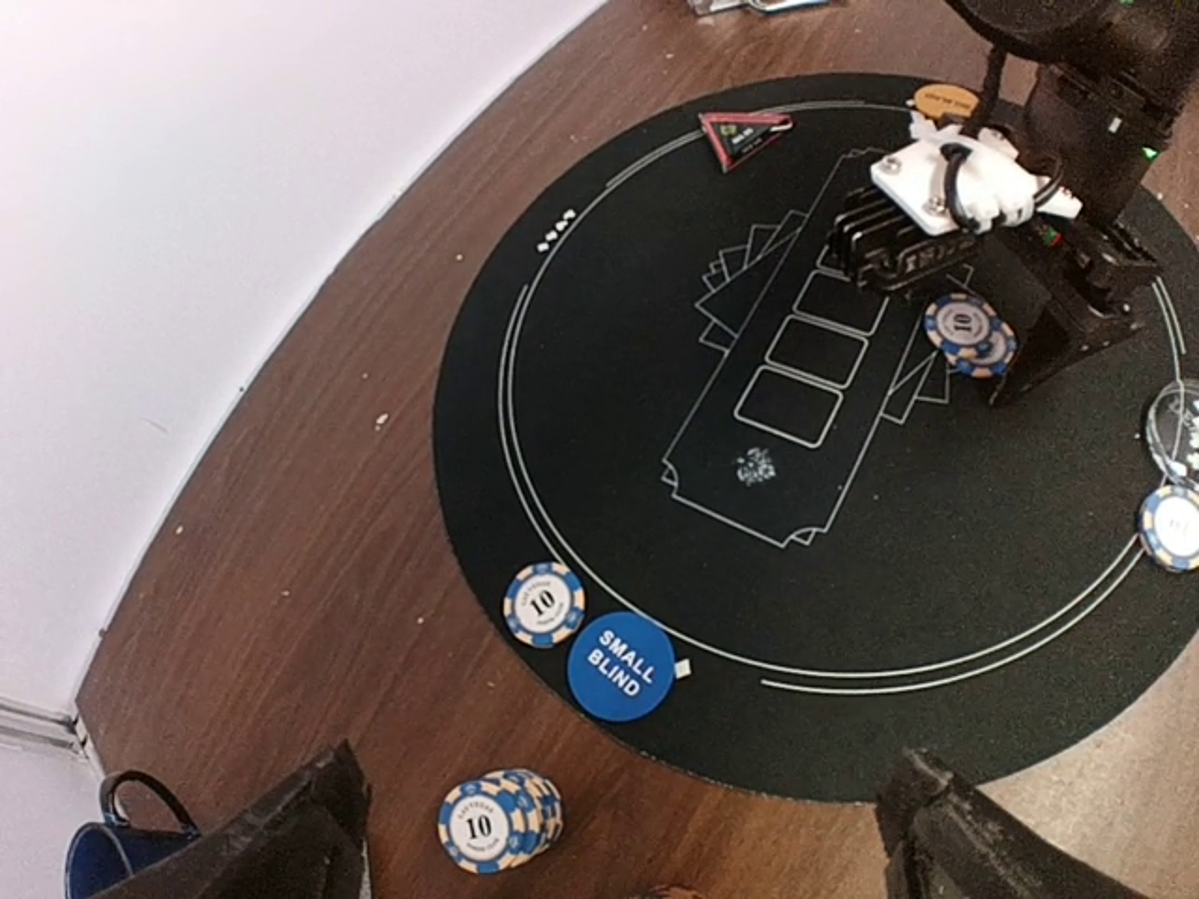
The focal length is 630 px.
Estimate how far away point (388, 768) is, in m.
0.281
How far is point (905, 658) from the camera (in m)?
0.232
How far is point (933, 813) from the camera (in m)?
0.074
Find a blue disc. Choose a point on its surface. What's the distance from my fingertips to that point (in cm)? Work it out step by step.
Where the fingertips would meet: at (623, 795), depth ≈ 9.3 cm
Blue disc: at (622, 656), depth ≈ 26.7 cm
Ahead = object depth - fingertip depth = 26.7 - 9.3 = 17.4 cm
Right of the fingertips ≈ 0.2 cm
Down from the fingertips ≈ 2.9 cm
Total distance = √(ahead² + right² + down²) = √(17.4² + 0.2² + 2.9²) = 17.6 cm
